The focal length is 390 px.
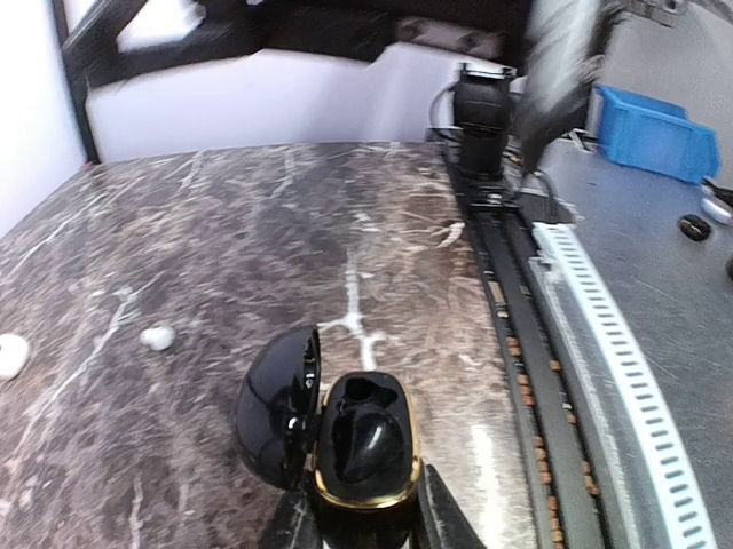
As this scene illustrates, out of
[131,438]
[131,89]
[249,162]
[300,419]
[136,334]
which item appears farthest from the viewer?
[131,89]

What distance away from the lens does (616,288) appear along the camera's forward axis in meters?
0.323

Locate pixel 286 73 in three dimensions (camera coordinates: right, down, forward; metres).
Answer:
(-0.125, -0.361, 0.629)

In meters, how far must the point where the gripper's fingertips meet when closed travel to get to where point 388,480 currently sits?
0.027

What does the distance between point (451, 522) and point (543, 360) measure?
0.242m

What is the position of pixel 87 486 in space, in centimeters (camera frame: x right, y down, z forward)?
(-17.8, 13.9, 19.2)

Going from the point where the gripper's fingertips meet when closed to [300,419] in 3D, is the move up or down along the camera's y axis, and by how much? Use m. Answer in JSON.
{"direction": "up", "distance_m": 0.024}

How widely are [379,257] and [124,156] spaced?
0.695 metres

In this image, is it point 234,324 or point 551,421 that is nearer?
point 551,421

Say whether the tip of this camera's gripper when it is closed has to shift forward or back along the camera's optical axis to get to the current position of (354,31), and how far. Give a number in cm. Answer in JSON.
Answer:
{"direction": "forward", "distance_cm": 2.2}

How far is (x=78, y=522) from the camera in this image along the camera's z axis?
17.1 centimetres

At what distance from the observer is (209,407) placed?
0.815ft

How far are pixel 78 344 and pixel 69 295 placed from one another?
0.290 ft

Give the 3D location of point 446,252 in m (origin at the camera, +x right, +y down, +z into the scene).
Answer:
(0.087, -0.024, 0.380)

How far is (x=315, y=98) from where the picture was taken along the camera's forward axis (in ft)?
2.156

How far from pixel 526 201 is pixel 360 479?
46.4cm

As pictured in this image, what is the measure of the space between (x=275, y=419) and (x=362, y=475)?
0.020 m

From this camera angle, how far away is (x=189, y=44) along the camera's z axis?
9.6 centimetres

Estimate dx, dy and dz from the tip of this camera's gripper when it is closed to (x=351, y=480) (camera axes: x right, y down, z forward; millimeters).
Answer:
(-4, -15, -25)

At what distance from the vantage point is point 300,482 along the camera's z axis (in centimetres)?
7.0

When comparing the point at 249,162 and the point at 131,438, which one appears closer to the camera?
the point at 131,438

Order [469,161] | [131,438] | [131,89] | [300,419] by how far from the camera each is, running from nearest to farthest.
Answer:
1. [300,419]
2. [131,438]
3. [469,161]
4. [131,89]

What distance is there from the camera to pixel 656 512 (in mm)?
161

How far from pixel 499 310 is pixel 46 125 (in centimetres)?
84.4

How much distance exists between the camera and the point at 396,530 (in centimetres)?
6.8

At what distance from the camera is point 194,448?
0.731ft

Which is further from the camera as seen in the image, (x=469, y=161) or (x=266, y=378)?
(x=469, y=161)
